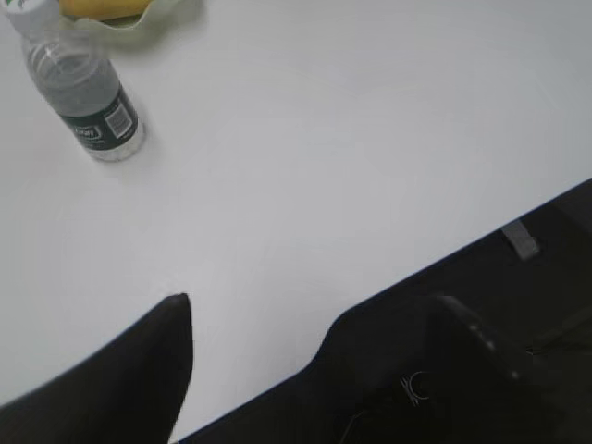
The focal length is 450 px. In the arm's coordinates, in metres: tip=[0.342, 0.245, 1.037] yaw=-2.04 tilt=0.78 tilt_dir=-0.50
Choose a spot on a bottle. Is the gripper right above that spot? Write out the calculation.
Bottle: pixel (72, 74)
Going straight down, the gripper lands at: (289, 382)
Error right in the image ≈ -0.164 m
Error up in the image ≈ 0.205 m
Image right, in the arm's axes = (cos(yaw), sin(yaw)) = (cos(-2.04), sin(-2.04)) = (-0.452, -0.892)
Image up, in the arm's axes = (-sin(yaw), cos(yaw)) = (0.892, -0.452)
Move = error right × image right + error up × image up = -0.164 × (-0.452, -0.892) + 0.205 × (0.892, -0.452) = (0.257, 0.054) m
Goal = tip + move = (0.342, 0.245) + (0.257, 0.054) = (0.599, 0.299) m
Length of the move = √(0.257² + 0.054²) = 0.263 m
Lined up (within 0.02 m)? 0.263 ≥ 0.02, so no
